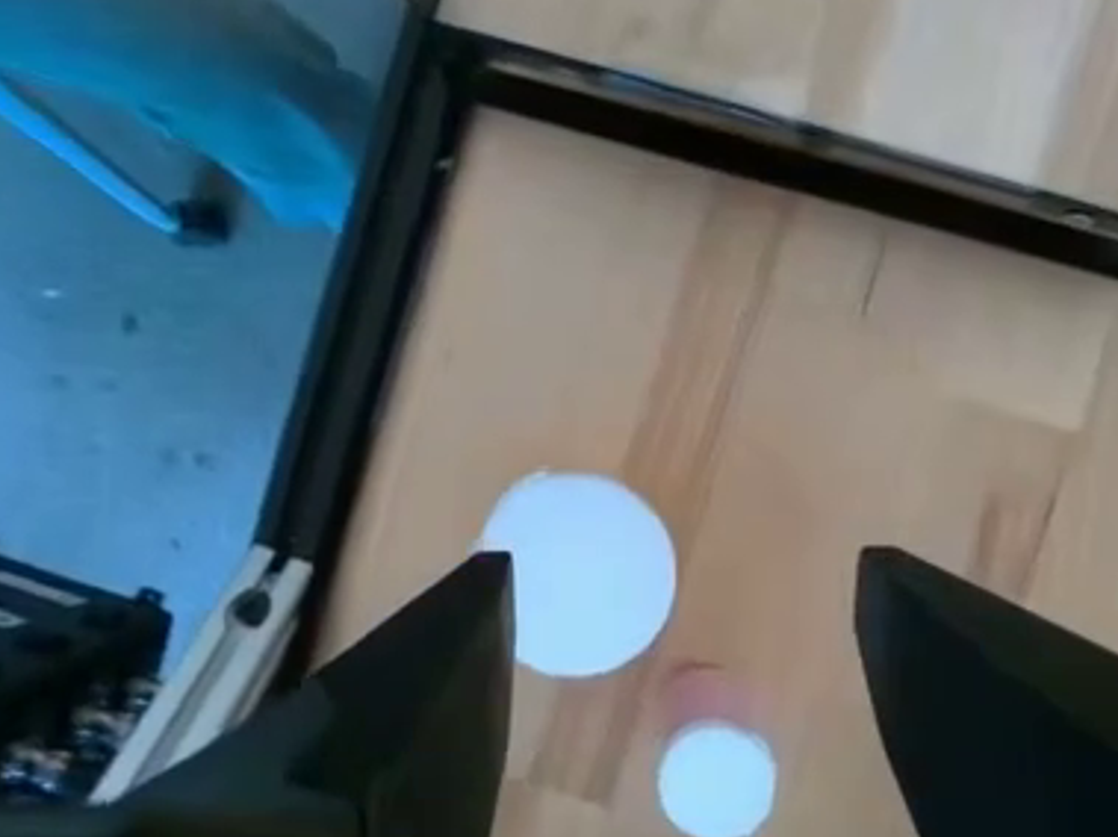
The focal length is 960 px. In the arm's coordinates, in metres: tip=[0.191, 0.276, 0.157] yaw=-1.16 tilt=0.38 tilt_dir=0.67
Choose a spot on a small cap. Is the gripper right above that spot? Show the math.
Small cap: at (718, 782)
Spot straight below the gripper: (701, 493)
Gap right in the picture ≈ 0.005 m
Gap up in the picture ≈ -0.062 m
Picture right, in the arm's axes = (cos(yaw), sin(yaw)) = (cos(-1.16), sin(-1.16)) = (0.399, -0.917)
Picture up, in the arm's axes = (-sin(yaw), cos(yaw)) = (0.917, 0.399)
Move = gap right · picture right + gap up · picture up = 0.005 · (0.399, -0.917) + (-0.062) · (0.917, 0.399) = (-0.055, -0.029) m
New position = tip + move = (0.191, 0.276) + (-0.055, -0.029) = (0.136, 0.247) m
Length of the move = √((-0.055)² + (-0.029)²) = 0.062 m
Lined up (within 0.02 m)? 0.062 ≥ 0.02, so no
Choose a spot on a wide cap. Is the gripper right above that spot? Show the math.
Wide cap: at (579, 579)
Spot straight below the gripper: (701, 493)
Gap right in the picture ≈ -0.027 m
Gap up in the picture ≈ -0.014 m
Picture right, in the arm's axes = (cos(yaw), sin(yaw)) = (cos(-1.16), sin(-1.16)) = (0.399, -0.917)
Picture up, in the arm's axes = (-sin(yaw), cos(yaw)) = (0.917, 0.399)
Move = gap right · picture right + gap up · picture up = -0.027 · (0.399, -0.917) + (-0.014) · (0.917, 0.399) = (-0.024, 0.019) m
New position = tip + move = (0.191, 0.276) + (-0.024, 0.019) = (0.167, 0.295) m
Length of the move = √((-0.024)² + 0.019²) = 0.031 m
Lined up (within 0.02 m)? 0.031 ≥ 0.02, so no
